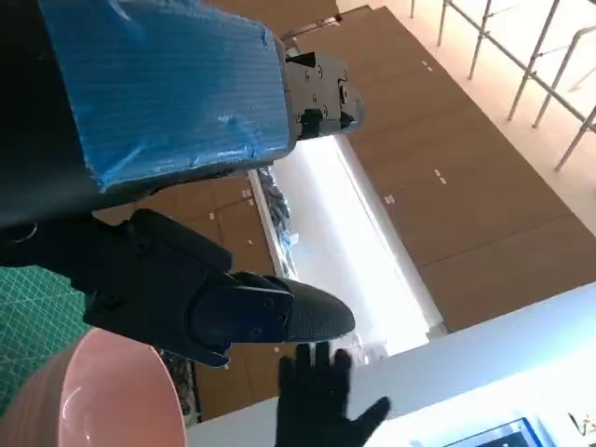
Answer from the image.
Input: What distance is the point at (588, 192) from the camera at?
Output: 7.5 ft
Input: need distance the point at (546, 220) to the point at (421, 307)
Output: 2.8 ft
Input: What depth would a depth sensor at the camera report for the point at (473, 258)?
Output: 6.5 ft
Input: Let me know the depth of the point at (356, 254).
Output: 7.2 ft
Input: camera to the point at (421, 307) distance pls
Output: 6.4 ft
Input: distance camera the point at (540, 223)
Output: 6.5 ft
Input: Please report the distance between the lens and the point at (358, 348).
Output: 6.4 ft
